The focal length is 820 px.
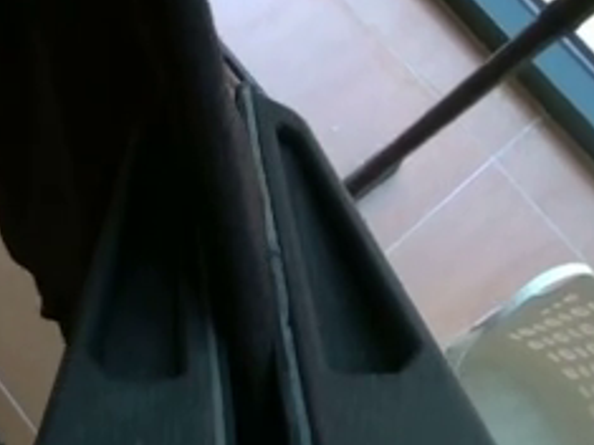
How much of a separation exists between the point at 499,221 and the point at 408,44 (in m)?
0.339

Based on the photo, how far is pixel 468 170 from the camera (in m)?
1.426

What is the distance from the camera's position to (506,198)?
1.434 meters

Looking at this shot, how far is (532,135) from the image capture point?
1473 millimetres

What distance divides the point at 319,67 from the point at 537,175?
409 mm

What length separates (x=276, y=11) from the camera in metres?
1.407

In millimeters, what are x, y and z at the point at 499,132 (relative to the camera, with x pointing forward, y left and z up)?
(1456, -339, 157)

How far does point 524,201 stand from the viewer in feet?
4.730

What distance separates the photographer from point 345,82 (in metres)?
1.412

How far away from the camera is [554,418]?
130.7 centimetres

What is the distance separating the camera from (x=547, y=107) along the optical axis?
1490 mm

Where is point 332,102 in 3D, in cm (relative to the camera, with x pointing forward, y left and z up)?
(139.7, -5.8, 20.5)

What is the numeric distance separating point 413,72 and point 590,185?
353 millimetres

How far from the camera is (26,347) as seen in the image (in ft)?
3.846

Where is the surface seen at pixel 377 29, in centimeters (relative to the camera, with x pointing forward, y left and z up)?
(145.1, -14.0, 34.1)

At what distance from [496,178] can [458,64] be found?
21.1 centimetres

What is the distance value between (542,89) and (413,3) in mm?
264
